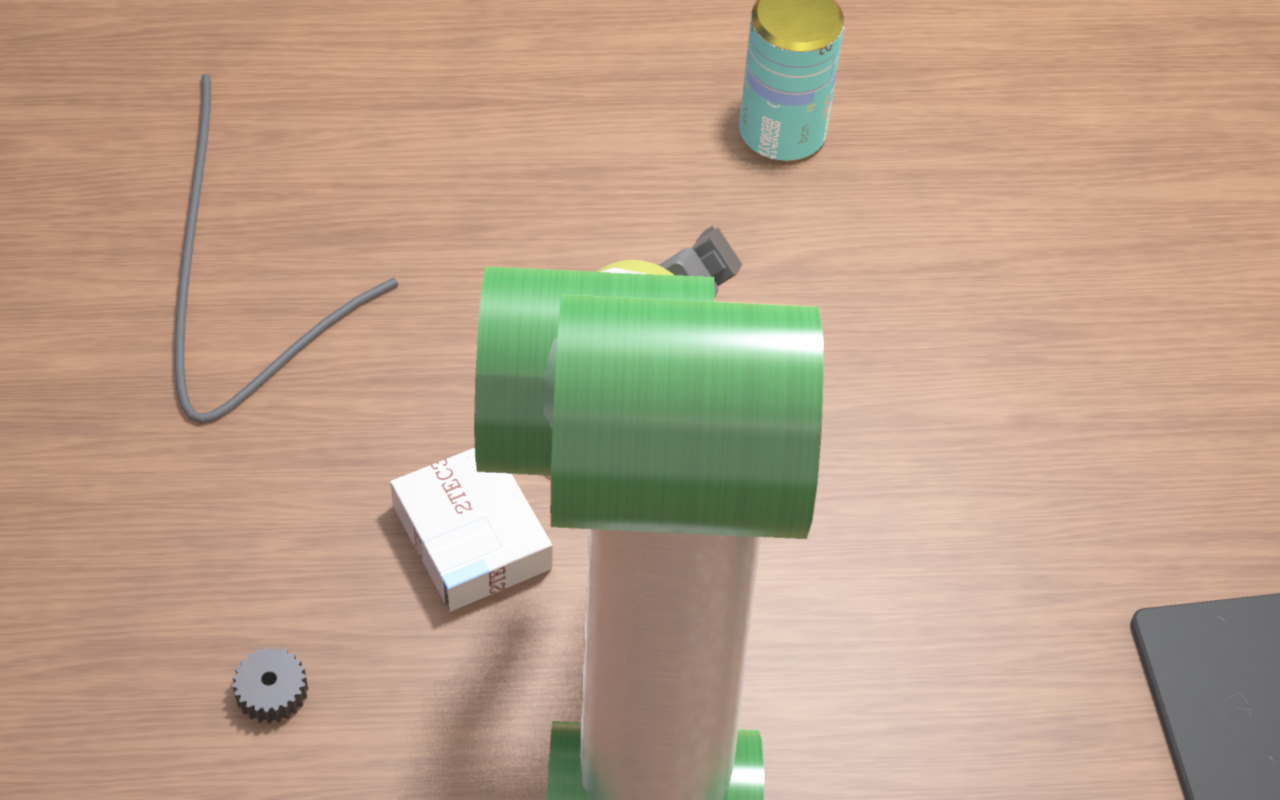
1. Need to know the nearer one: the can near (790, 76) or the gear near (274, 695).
The gear
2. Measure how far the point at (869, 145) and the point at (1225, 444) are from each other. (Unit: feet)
1.1 ft
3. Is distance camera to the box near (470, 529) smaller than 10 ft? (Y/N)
Y
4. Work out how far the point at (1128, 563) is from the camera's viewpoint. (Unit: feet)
4.5 ft
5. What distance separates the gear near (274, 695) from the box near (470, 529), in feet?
0.5 ft
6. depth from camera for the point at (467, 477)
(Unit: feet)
4.5 ft
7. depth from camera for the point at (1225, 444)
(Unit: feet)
4.7 ft
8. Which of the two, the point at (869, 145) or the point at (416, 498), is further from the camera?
The point at (869, 145)
